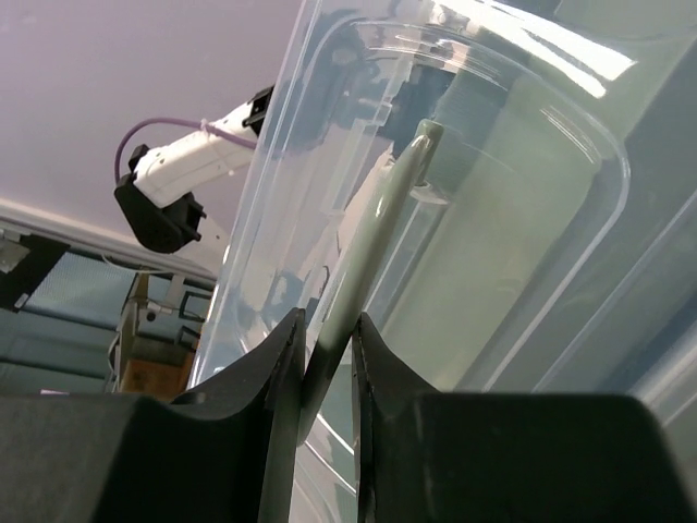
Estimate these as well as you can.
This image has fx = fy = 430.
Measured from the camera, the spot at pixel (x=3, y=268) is 94 centimeters away.
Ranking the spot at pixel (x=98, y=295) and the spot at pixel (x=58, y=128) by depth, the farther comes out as the spot at pixel (x=98, y=295).
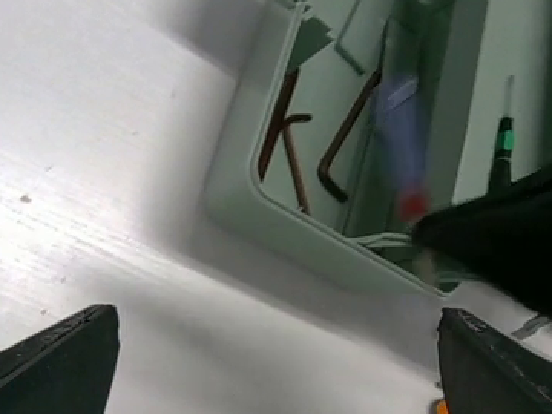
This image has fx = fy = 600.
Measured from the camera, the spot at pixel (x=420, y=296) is 62 centimeters away.
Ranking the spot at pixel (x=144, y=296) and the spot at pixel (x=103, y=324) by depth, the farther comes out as the spot at pixel (x=144, y=296).
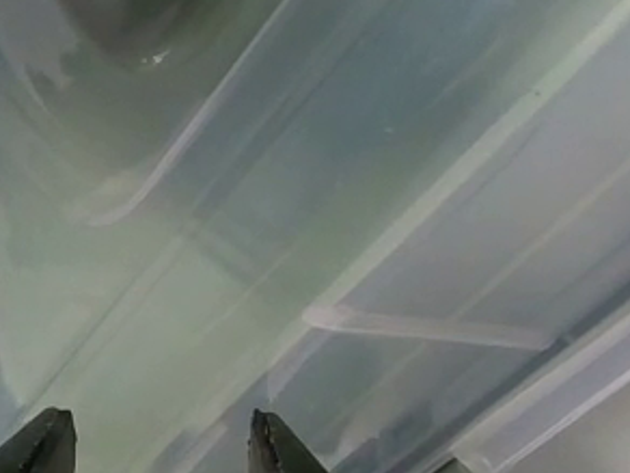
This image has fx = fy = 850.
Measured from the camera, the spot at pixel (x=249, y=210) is 22 centimeters away.
